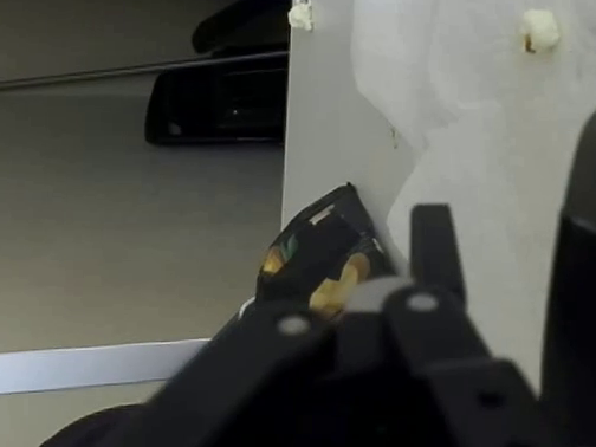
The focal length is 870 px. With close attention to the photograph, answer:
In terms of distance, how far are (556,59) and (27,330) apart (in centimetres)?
106.0

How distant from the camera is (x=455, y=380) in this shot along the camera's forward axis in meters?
0.099

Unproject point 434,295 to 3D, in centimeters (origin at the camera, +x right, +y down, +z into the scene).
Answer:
(2.0, 1.1, 12.8)

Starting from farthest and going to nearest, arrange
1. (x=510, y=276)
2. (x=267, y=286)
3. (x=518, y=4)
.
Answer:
1. (x=267, y=286)
2. (x=510, y=276)
3. (x=518, y=4)

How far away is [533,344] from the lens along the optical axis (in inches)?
11.82

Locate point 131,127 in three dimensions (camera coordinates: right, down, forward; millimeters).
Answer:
(-359, -213, 1925)

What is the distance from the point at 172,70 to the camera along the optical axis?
2.016 meters

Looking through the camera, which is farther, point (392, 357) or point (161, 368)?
point (161, 368)

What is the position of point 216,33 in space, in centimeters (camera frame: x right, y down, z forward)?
(-17.0, -40.5, 184.6)

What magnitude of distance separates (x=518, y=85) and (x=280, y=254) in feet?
0.870

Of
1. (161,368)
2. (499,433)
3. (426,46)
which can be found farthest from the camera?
(161,368)

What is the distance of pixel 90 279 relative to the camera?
134.1 cm

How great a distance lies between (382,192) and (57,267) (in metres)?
0.976

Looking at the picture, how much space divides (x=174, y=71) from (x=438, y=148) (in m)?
1.714

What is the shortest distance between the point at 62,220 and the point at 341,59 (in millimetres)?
1019

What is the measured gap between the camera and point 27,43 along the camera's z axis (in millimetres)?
2098

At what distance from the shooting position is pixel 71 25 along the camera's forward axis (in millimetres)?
2121

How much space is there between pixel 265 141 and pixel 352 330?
1.702 m

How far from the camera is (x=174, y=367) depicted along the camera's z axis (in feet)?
2.669

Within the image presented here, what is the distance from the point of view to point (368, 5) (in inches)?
17.96

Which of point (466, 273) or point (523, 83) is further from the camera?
point (466, 273)

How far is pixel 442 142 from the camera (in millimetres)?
353

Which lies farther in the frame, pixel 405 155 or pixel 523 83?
pixel 405 155
